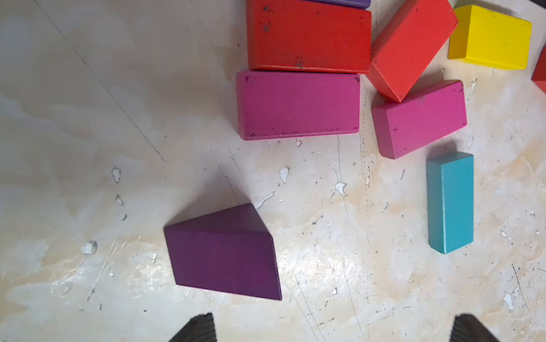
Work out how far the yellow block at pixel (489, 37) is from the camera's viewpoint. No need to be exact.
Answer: Approximately 17 centimetres.
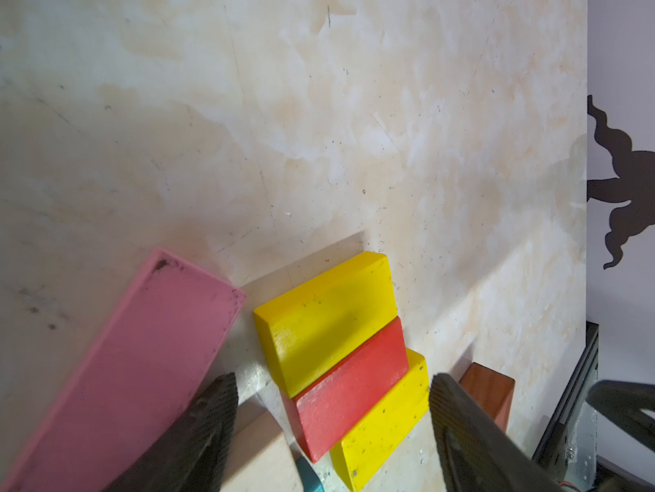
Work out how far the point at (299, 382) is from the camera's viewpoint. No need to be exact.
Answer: Approximately 10 centimetres.
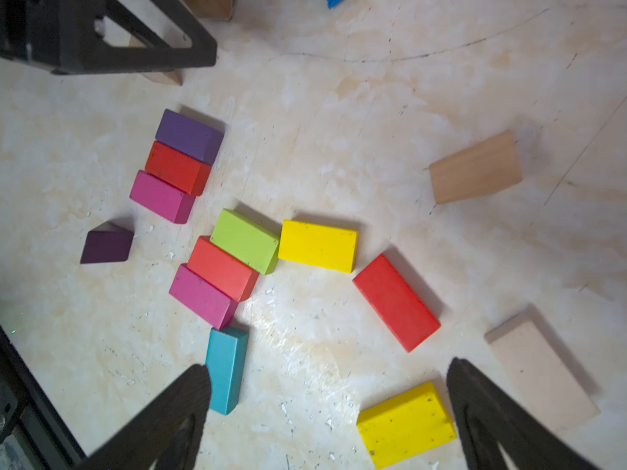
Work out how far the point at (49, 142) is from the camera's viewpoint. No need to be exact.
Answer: Approximately 33 centimetres.
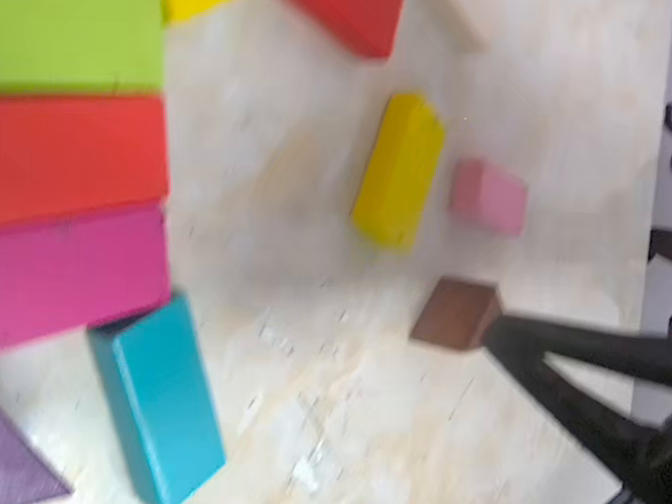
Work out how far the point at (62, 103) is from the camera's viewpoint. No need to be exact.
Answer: Approximately 16 centimetres.
